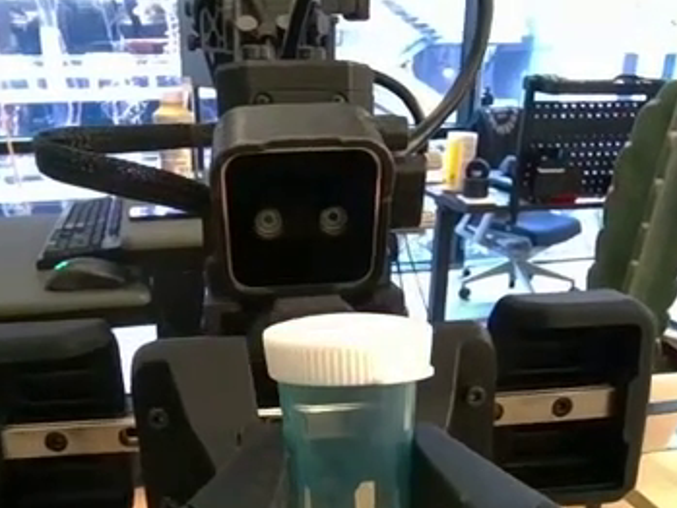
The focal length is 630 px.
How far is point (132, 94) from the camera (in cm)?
322.3
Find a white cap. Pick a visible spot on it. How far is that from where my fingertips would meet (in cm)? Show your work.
Where the fingertips would meet: at (353, 447), depth ~ 10.9 cm
White cap: at (346, 349), depth ~ 9.0 cm
Forward = object depth - fingertip depth = 9.0 - 10.9 = -1.9 cm
Right of the fingertips ~ -0.3 cm
Down from the fingertips ~ -1.7 cm
Straight-line distance = sqrt(forward**2 + right**2 + down**2) = sqrt((-1.9)**2 + (-0.3)**2 + (-1.7)**2) = 2.6 cm
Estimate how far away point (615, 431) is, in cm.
18.3
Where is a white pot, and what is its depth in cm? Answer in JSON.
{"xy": [674, 386], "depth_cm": 48.9}
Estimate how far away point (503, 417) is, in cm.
17.5
